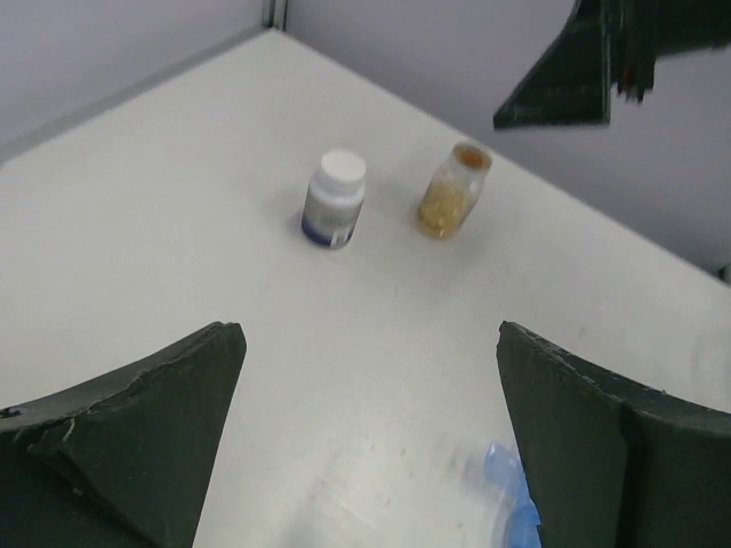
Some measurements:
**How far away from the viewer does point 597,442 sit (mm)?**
about 83 mm

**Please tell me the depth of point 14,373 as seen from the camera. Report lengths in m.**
about 0.303 m

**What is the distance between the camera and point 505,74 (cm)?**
about 56.6 cm

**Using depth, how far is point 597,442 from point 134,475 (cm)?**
about 8.8 cm

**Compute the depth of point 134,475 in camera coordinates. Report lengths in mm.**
about 85 mm

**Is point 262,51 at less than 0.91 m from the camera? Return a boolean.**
true

